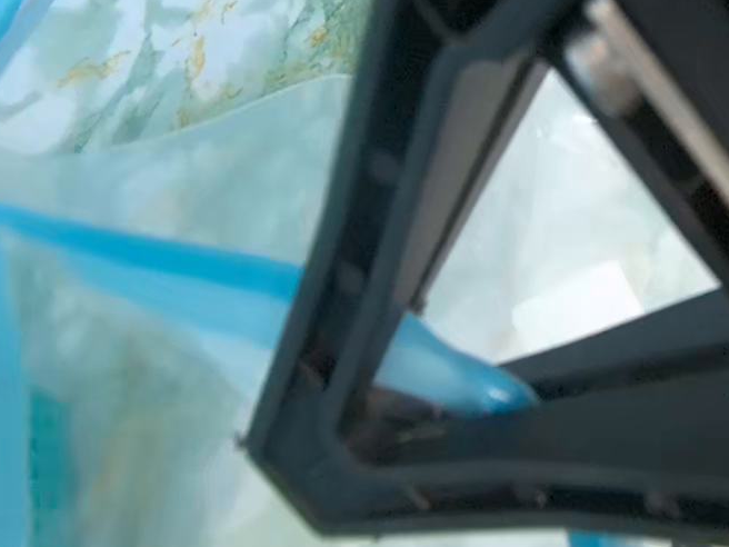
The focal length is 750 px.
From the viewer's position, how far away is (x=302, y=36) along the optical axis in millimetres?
448

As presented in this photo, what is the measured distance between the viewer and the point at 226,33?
46.7 cm

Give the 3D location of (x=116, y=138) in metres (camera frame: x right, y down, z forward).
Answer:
(-0.128, -0.074, 0.474)

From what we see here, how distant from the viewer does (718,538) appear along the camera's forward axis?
6.3cm

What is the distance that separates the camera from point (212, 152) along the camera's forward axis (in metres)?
0.449

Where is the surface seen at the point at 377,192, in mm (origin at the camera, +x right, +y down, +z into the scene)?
(2, -7, 72)

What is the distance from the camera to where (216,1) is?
47.7 cm

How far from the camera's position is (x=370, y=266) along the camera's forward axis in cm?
7.8

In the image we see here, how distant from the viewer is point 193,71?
0.468m

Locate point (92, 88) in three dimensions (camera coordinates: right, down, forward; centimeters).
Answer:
(-14.5, -10.3, 49.0)

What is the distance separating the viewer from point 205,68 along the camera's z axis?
1.529 ft

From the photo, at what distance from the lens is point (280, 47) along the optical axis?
0.451 m
